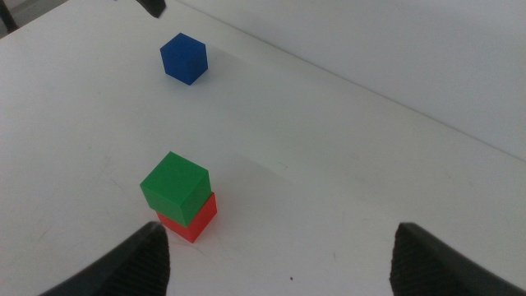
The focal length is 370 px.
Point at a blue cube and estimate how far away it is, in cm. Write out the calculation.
Position in the image: (184, 58)
Edge pixels: (162, 47), (206, 69)
Size in the image = sqrt((206 - 162)**2 + (69 - 47)**2) = 49 px
Actual size ~ 7.8 cm
Depth = focal length * actual size / size in the image = 370 * 7.8 / 49 = 58.9 cm
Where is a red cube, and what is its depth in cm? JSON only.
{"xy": [198, 226], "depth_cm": 44.3}
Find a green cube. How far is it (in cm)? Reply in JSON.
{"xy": [174, 188], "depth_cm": 38.4}
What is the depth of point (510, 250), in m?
0.47
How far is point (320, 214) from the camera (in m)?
0.48
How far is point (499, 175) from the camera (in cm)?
53.3
